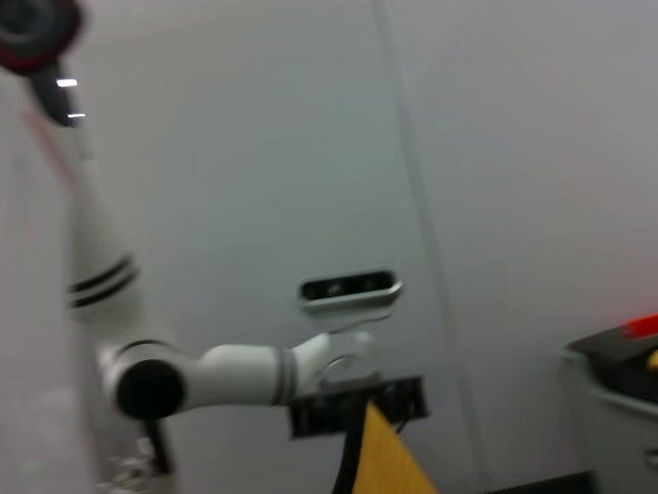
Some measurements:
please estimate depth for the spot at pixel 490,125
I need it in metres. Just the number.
0.789
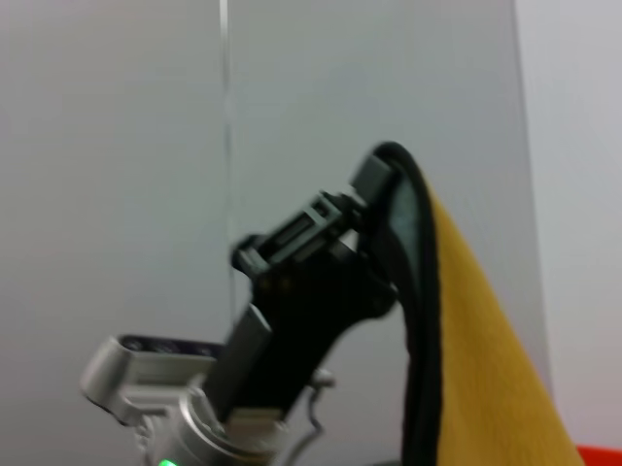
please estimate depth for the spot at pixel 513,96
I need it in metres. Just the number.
0.792
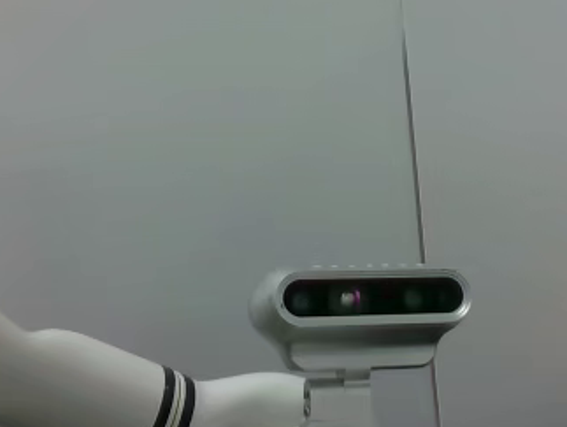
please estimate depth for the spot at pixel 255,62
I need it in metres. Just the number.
0.747
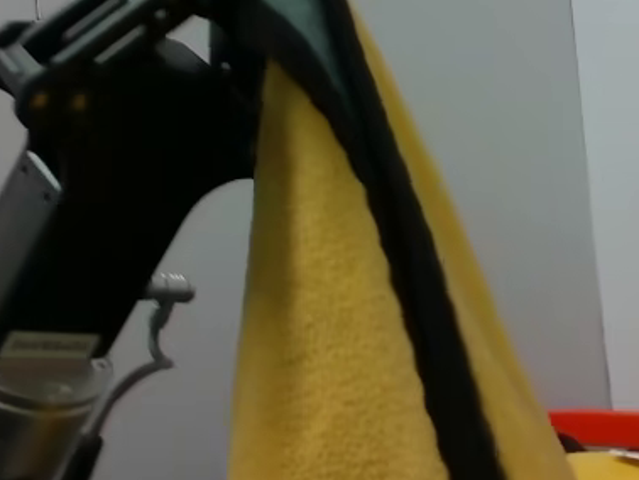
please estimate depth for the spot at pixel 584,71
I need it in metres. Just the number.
0.796
